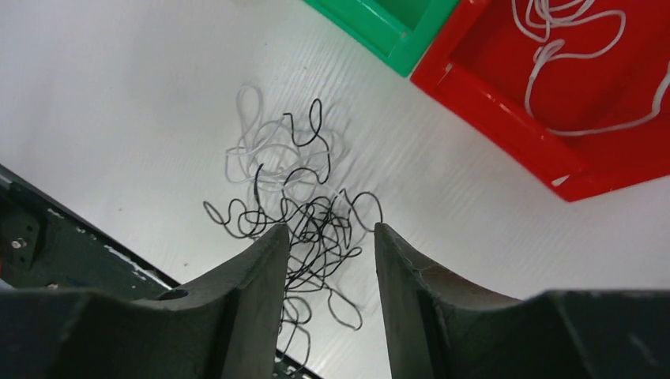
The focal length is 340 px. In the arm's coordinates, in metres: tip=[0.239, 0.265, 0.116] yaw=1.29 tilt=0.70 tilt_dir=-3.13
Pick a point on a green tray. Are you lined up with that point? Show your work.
Green tray: pixel (394, 25)
Going straight down, the gripper lands at: (365, 181)
Gap right in the picture ≈ 0.020 m
Gap up in the picture ≈ 0.095 m
Picture right, in the arm's axes = (cos(yaw), sin(yaw)) = (cos(1.29), sin(1.29)) = (0.277, 0.961)
Picture up, in the arm's axes = (-sin(yaw), cos(yaw)) = (-0.961, 0.277)
Move = gap right * picture right + gap up * picture up = 0.020 * (0.277, 0.961) + 0.095 * (-0.961, 0.277) = (-0.086, 0.046) m
New position = tip + move = (0.239, 0.265) + (-0.086, 0.046) = (0.153, 0.311) m
Length of the move = sqrt((-0.086)^2 + 0.046^2) = 0.098 m
Lined up (within 0.02 m)? 0.098 >= 0.02, so no
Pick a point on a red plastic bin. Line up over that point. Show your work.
Red plastic bin: pixel (594, 92)
Going straight down, the gripper lands at: (365, 181)
Gap right in the picture ≈ 0.138 m
Gap up in the picture ≈ 0.062 m
Picture right, in the arm's axes = (cos(yaw), sin(yaw)) = (cos(1.29), sin(1.29)) = (0.277, 0.961)
Picture up, in the arm's axes = (-sin(yaw), cos(yaw)) = (-0.961, 0.277)
Move = gap right * picture right + gap up * picture up = 0.138 * (0.277, 0.961) + 0.062 * (-0.961, 0.277) = (-0.021, 0.150) m
New position = tip + move = (0.239, 0.265) + (-0.021, 0.150) = (0.218, 0.415) m
Length of the move = sqrt((-0.021)^2 + 0.150^2) = 0.151 m
Lined up before moving (within 0.02 m)? 0.151 >= 0.02, so no
